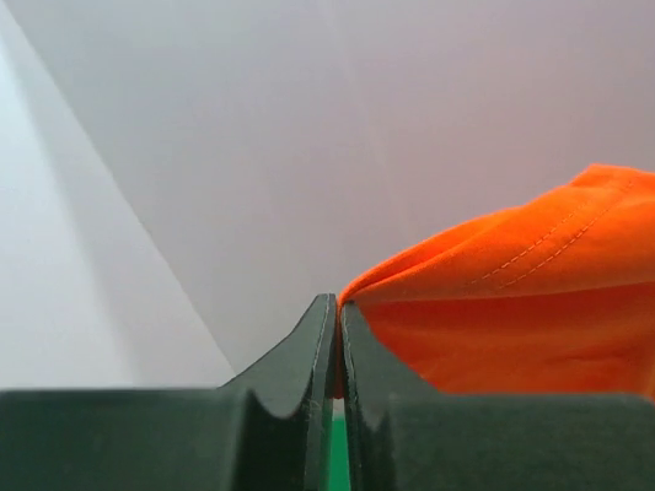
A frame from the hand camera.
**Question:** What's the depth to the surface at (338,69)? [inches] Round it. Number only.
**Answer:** 27

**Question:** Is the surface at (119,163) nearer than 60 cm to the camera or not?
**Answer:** no

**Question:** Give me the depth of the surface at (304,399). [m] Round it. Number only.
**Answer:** 0.07

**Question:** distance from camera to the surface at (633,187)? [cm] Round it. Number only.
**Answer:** 15

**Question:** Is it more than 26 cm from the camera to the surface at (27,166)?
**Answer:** yes

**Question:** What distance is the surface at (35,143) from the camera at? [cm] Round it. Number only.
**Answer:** 61

